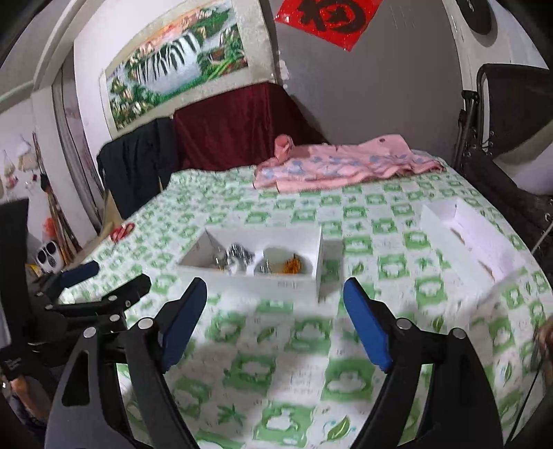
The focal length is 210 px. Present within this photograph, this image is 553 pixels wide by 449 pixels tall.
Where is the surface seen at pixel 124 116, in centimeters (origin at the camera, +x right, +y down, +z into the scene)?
(-91.3, -67.4, 92.8)

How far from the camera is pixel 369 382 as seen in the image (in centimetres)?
13.4

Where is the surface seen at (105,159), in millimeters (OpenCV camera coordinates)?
(-907, -360, 836)

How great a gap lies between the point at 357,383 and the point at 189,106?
2.834 ft

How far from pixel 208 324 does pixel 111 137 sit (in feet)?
4.99

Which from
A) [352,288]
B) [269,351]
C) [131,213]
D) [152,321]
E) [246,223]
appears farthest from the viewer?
[131,213]

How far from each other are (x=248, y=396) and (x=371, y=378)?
11.1 cm

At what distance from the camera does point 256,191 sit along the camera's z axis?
1.690ft

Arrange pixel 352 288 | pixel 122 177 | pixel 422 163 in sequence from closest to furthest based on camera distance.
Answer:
pixel 352 288, pixel 422 163, pixel 122 177

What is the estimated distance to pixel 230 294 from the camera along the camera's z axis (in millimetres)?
253

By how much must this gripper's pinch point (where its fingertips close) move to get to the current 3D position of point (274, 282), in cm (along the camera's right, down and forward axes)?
(-0.1, 2.2, 8.9)

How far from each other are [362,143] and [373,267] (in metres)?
0.66

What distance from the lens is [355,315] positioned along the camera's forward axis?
9.4 cm

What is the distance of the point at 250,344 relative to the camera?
7.67 inches

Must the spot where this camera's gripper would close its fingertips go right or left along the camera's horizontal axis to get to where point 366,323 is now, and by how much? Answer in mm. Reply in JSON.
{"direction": "right", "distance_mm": 40}

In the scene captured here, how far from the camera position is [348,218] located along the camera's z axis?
0.35 m

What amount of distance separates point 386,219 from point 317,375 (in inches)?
10.70

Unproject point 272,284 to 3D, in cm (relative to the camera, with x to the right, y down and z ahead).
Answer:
(-0.2, 6.1, 22.2)

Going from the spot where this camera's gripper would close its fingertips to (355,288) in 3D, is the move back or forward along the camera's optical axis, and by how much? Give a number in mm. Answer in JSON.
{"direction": "back", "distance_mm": 27}

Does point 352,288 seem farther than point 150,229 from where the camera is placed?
No

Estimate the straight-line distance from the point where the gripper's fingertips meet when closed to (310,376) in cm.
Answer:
10.6

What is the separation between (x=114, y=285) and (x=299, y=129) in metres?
0.76

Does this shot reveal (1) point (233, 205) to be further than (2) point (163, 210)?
No

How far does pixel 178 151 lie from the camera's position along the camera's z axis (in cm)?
75.6

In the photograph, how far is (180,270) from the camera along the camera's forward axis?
0.26m

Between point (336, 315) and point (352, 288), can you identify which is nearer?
point (352, 288)

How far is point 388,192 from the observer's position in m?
0.40
